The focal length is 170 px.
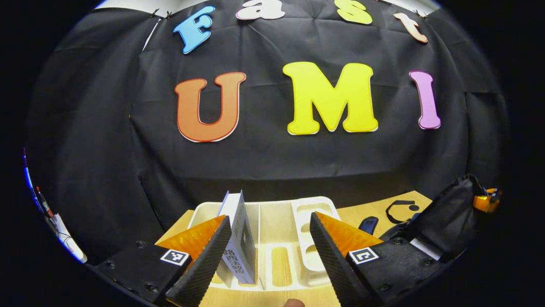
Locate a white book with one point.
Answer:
(241, 240)

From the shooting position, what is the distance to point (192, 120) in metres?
0.522

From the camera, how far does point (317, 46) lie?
1.470 ft

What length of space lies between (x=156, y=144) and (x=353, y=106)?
0.774 metres

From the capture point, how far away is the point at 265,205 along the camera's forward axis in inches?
14.29

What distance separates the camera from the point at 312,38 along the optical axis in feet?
1.445

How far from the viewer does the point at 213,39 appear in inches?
18.07

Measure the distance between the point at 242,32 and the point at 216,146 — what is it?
517 millimetres

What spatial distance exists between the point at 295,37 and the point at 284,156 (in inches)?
19.90

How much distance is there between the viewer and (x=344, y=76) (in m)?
0.473

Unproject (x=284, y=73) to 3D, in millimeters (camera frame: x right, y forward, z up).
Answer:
(39, 482, 304)

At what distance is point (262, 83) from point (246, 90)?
2.43 inches

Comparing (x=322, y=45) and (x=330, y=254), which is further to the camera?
(x=322, y=45)

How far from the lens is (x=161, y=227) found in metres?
0.603

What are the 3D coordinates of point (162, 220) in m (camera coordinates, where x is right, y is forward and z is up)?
(-0.554, 0.616, -0.390)

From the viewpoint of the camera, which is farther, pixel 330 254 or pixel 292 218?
pixel 292 218

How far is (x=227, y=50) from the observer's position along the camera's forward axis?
18.58 inches

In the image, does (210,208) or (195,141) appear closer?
(210,208)
